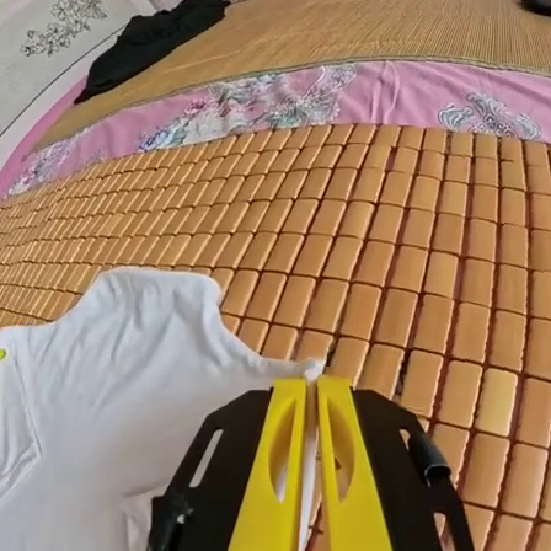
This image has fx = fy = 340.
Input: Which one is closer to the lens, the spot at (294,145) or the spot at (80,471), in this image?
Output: the spot at (80,471)
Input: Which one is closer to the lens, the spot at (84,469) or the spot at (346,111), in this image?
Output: the spot at (84,469)
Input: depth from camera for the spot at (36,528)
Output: 9.3 inches
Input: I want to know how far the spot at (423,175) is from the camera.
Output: 12.0 inches
